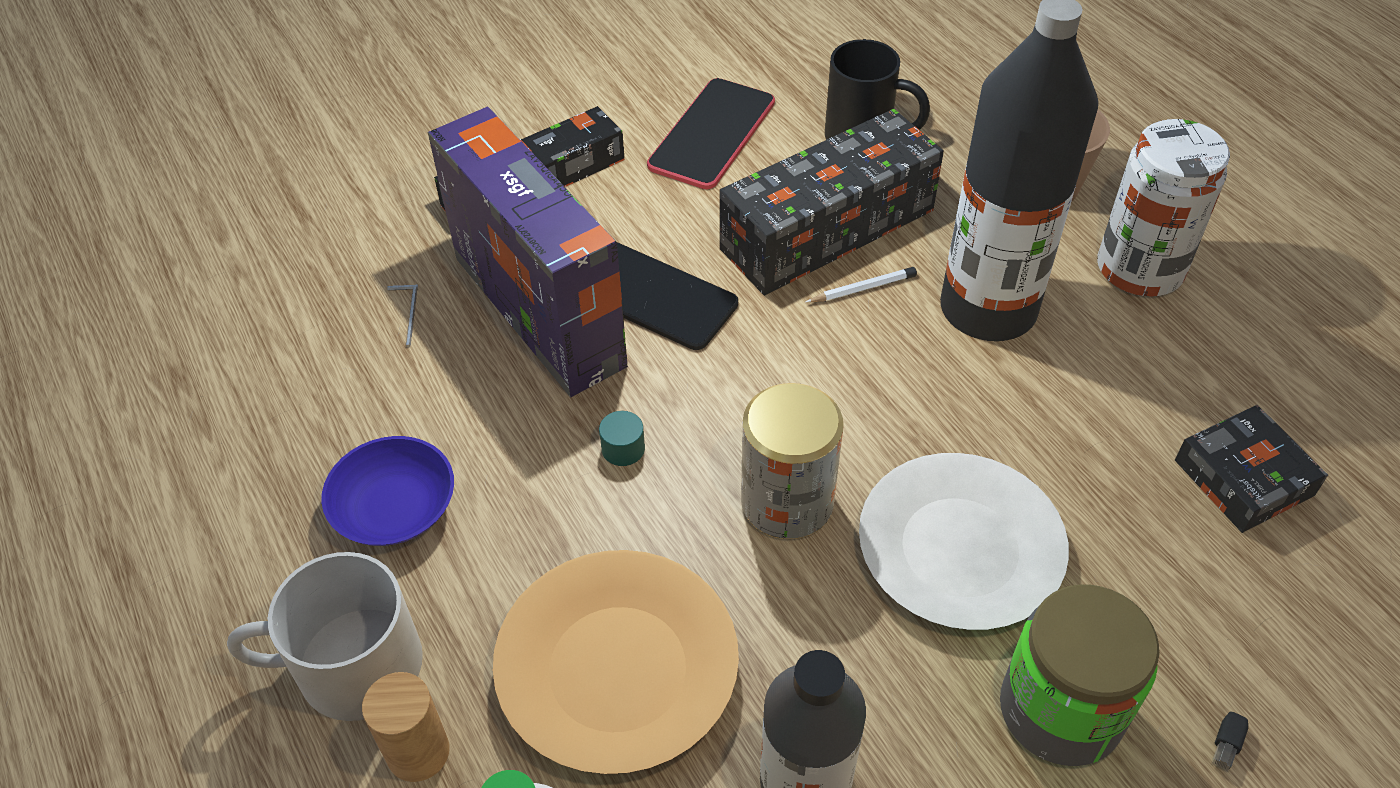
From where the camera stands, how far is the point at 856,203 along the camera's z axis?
114.9 centimetres

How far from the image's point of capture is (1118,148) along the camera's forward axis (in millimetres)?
1284

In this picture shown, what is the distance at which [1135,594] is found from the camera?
967mm

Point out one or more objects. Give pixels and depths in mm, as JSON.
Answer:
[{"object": "jar", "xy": [1079, 674], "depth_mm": 809}, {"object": "phone", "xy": [671, 300], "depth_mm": 1151}]

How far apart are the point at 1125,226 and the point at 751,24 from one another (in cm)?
51.4

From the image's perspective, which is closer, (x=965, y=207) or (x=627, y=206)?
(x=965, y=207)

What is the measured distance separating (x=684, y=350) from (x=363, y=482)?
29.5 cm

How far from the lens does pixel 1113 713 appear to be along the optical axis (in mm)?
814

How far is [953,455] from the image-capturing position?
3.373ft

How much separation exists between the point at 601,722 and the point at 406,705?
144 mm

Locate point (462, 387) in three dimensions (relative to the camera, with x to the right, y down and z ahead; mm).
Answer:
(-205, -6, 1102)

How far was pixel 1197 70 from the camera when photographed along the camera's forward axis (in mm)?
1361

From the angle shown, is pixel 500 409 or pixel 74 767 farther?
pixel 500 409

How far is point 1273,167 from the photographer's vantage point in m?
1.264

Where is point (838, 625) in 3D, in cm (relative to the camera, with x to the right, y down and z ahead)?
(10.3, 17.3, 95.4)

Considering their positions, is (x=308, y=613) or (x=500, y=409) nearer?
(x=308, y=613)

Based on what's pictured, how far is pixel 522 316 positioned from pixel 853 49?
437mm

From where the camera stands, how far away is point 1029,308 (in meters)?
1.104
